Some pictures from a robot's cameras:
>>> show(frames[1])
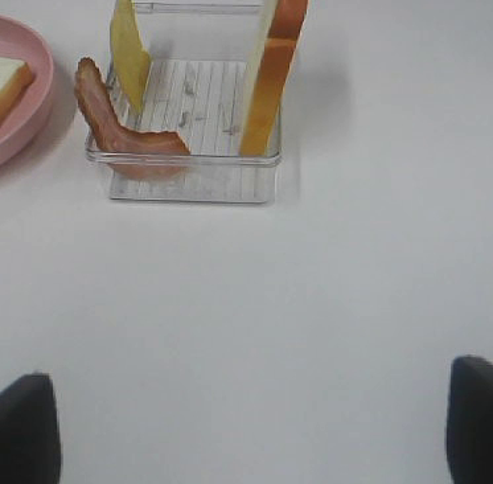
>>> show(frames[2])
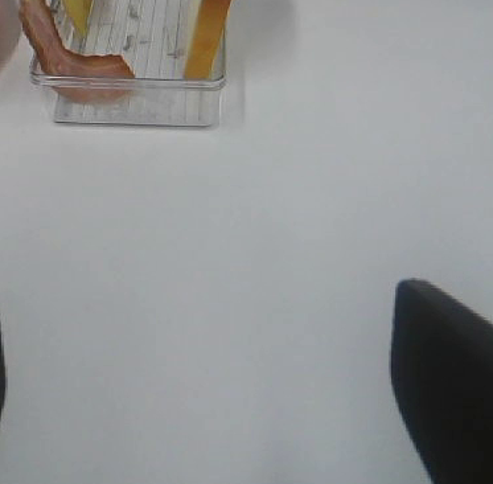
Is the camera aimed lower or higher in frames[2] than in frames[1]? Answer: lower
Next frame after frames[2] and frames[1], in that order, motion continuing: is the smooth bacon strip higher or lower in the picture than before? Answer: lower
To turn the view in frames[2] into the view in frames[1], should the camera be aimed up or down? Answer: up
